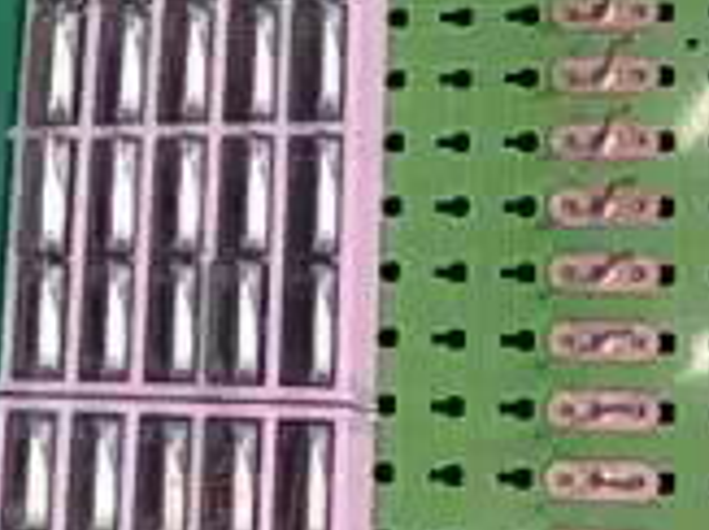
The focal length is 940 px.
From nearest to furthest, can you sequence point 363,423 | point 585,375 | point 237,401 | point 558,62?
point 237,401
point 363,423
point 585,375
point 558,62

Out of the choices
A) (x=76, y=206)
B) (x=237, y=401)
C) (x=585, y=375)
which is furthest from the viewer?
(x=585, y=375)

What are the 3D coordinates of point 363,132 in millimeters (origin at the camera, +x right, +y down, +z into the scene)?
(6, -85, 623)

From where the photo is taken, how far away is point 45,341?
564 mm

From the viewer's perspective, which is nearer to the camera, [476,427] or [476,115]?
[476,427]

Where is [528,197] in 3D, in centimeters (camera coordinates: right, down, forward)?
(12.8, -4.9, 69.9)

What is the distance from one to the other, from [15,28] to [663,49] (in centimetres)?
45.3

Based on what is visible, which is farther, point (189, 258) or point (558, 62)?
point (558, 62)

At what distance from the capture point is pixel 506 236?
69.4 cm

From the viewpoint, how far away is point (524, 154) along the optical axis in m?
0.703

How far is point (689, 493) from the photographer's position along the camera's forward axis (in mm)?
643

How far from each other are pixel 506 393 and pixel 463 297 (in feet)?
0.251

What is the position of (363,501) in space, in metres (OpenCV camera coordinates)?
(0.006, 0.161, 0.625)

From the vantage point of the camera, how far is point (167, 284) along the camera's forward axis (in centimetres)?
57.2

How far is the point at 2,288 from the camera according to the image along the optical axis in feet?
1.889

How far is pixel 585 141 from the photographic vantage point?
0.700 m

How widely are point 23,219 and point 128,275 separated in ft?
0.247

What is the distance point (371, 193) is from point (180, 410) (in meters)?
0.211

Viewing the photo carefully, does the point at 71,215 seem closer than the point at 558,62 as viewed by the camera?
Yes

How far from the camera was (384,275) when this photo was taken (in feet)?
2.320

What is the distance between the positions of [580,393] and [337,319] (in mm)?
218

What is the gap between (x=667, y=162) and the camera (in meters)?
0.689

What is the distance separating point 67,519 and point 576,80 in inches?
18.49
